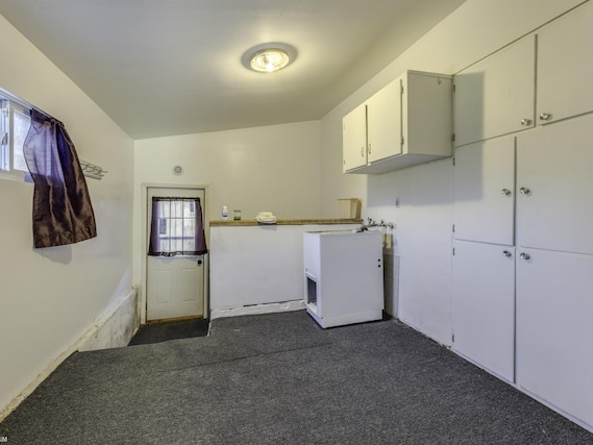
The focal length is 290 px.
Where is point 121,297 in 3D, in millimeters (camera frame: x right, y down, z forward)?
(-2309, 993, 3940)

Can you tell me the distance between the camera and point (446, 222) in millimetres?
2453

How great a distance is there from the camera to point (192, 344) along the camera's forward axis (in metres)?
2.65

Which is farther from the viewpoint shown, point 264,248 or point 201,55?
point 264,248

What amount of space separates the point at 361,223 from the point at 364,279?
91 cm

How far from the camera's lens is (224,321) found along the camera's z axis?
3239mm

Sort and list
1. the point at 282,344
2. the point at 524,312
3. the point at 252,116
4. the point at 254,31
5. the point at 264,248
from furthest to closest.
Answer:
the point at 252,116 → the point at 264,248 → the point at 282,344 → the point at 254,31 → the point at 524,312

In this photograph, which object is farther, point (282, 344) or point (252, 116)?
point (252, 116)

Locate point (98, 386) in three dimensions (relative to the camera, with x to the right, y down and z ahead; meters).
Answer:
(-1.33, 1.10, 2.01)

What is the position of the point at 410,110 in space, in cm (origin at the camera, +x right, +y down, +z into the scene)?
(88, -86, 223)

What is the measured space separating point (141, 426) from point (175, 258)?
11.1 feet

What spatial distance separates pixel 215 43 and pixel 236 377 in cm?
247

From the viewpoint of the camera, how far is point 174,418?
169 cm

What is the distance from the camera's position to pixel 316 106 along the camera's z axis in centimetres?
434

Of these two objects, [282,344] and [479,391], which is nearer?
[479,391]

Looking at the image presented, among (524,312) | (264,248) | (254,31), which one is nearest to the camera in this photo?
(524,312)

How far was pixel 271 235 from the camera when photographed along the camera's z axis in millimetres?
3531

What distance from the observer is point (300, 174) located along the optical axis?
5.11m

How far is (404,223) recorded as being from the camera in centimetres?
300

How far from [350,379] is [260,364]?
711 mm

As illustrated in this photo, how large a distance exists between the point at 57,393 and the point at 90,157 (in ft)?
6.92

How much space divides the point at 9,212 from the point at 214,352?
1.69 metres

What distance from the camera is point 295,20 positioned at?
6.96 feet
